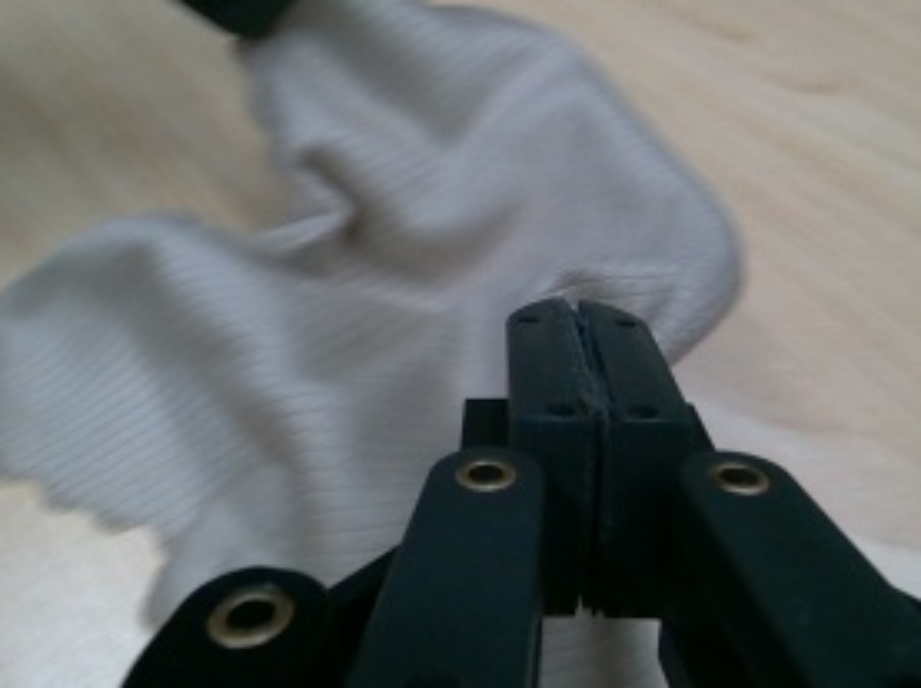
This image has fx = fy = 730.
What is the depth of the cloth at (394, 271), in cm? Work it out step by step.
True span ~ 14.9 cm
Endpoints: (143, 523), (596, 69)
Apparent span = sqrt((596 - 143)**2 + (523 - 69)**2) = 641 px
Distance = focal length * true span / apparent span = 730 * 14.9 / 641 = 17.0 cm
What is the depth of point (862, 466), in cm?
16.2
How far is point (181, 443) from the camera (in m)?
0.154
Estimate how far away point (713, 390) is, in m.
0.171
